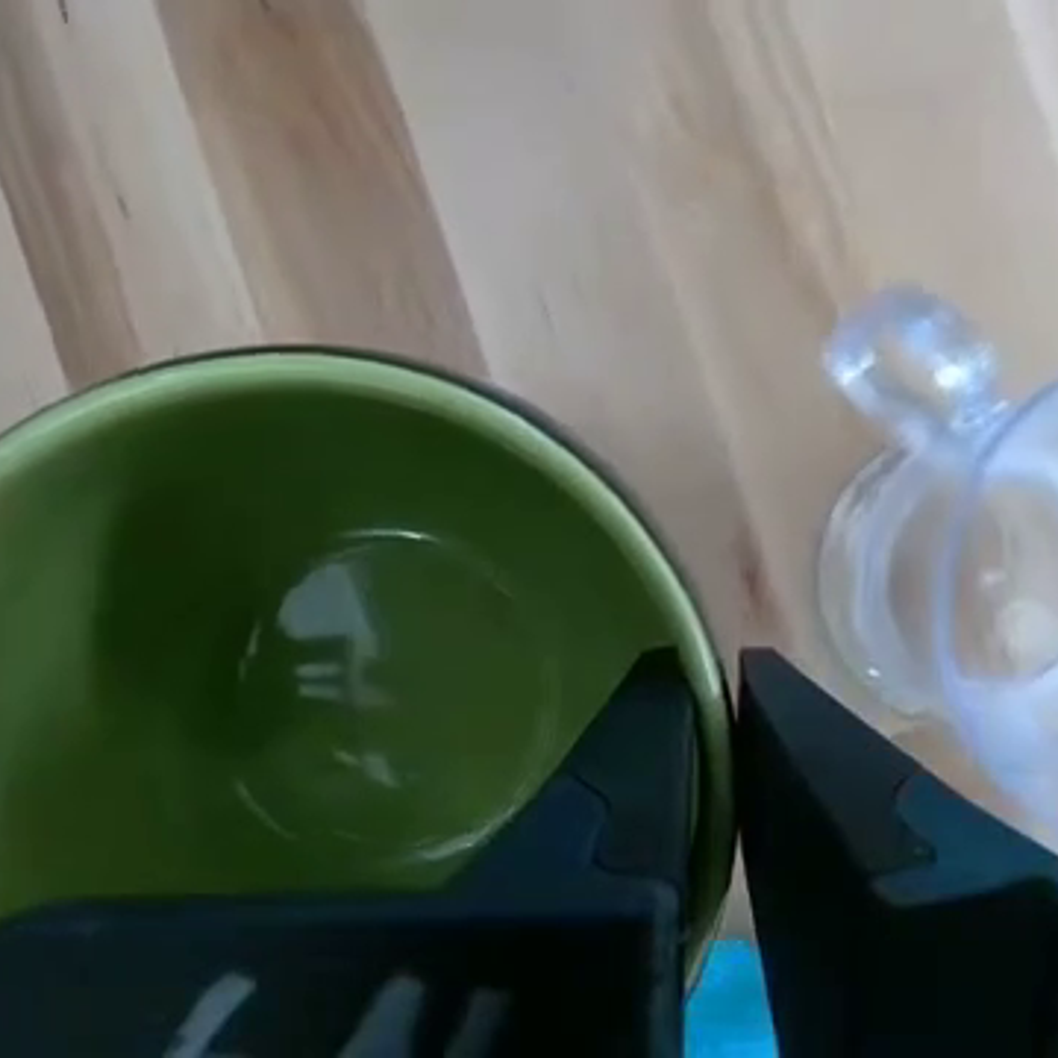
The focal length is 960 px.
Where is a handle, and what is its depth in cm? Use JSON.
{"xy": [906, 351], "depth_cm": 21.3}
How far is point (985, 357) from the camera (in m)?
0.213
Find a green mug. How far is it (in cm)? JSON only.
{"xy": [239, 636], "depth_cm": 13.7}
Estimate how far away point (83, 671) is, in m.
0.116
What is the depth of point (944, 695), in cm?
21.2
